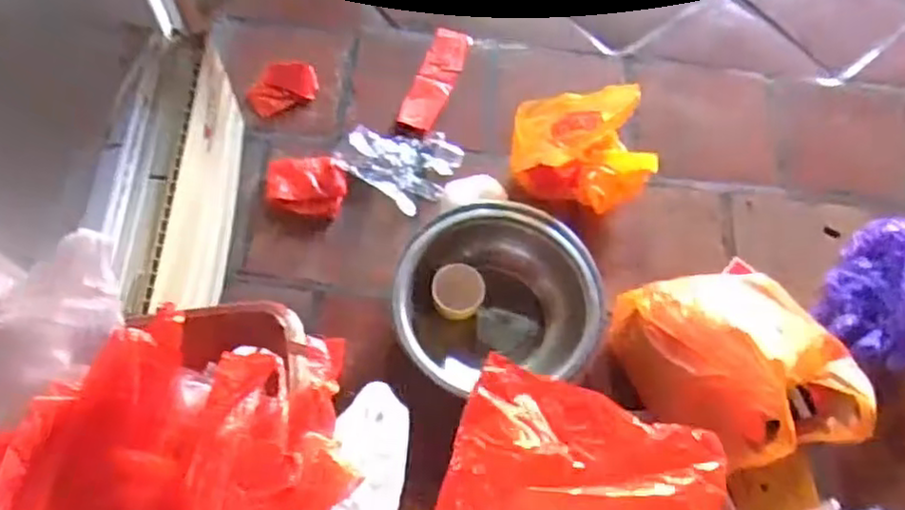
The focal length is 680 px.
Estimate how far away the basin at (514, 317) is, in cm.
119.0
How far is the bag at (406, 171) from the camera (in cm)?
136.1
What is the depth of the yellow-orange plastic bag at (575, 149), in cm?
131.9
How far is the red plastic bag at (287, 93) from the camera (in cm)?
143.3
